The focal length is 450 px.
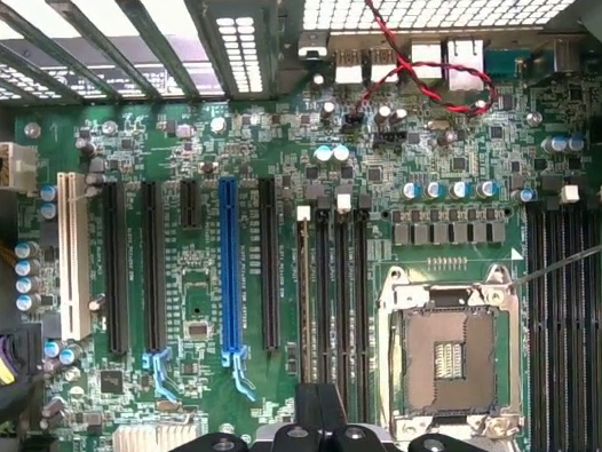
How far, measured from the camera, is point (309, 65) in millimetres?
240

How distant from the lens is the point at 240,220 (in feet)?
0.80

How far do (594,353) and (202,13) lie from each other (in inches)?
10.06

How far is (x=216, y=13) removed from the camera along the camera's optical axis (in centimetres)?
14.3

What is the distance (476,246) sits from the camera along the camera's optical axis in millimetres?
249

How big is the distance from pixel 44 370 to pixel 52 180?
0.10 meters

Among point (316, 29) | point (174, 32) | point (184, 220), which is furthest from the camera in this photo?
point (184, 220)

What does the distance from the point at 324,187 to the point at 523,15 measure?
120mm

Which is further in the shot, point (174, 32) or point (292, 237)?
point (292, 237)

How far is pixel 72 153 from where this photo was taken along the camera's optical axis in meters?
0.24

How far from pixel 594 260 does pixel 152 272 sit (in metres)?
0.24

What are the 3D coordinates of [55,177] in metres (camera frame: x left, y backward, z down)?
(0.133, -0.237, -0.026)

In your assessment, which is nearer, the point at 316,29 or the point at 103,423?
the point at 316,29

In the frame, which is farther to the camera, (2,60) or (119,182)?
(119,182)

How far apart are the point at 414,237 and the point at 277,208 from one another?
0.07 metres

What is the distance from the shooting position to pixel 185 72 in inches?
7.95

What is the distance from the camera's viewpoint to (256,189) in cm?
24.4

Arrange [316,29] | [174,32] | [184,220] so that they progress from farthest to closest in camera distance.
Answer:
[184,220]
[316,29]
[174,32]

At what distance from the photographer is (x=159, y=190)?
0.23 m

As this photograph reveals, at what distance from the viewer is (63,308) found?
0.22m

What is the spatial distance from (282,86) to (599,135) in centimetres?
17.5

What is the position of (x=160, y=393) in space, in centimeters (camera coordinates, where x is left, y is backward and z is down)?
(7.1, -22.5, 8.5)

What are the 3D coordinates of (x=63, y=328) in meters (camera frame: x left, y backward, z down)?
(0.121, -0.223, 0.053)
